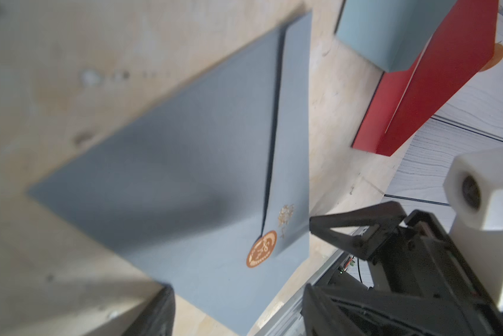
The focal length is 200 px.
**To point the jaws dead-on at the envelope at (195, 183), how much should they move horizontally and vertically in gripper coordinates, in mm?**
Left by 15 millimetres; up by 52 millimetres

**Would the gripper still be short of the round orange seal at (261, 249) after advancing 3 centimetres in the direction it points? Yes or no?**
Yes

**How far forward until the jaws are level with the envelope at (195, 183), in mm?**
Around 7 millimetres

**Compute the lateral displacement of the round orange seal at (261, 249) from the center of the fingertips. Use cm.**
Right by 2 centimetres

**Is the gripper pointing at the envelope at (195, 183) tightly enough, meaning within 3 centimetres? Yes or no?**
No

